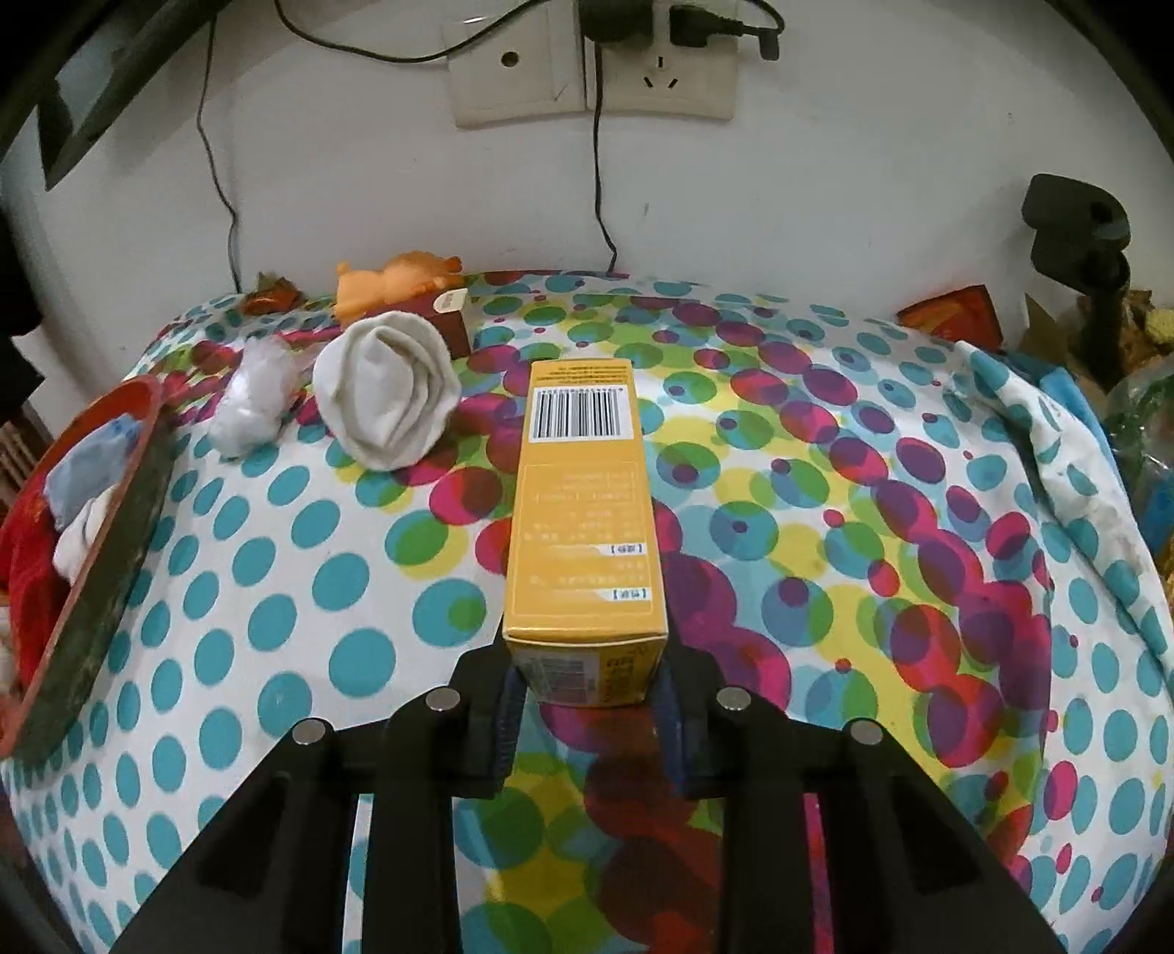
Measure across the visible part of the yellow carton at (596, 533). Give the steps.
Real size ≈ 2.9 cm
Endpoints: (511, 533), (656, 533)
Size in the image = 656 − 511 = 145 px
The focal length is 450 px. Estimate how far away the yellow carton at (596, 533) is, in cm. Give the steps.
Depth = focal length × real size ÷ size in the image = 450 × 2.9 ÷ 145 = 9.0 cm
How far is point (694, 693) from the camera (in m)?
0.076
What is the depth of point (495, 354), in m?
0.225
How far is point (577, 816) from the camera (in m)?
0.095
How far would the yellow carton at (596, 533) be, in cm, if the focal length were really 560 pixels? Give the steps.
Depth = focal length × real size ÷ size in the image = 560 × 2.9 ÷ 145 = 11.2 cm
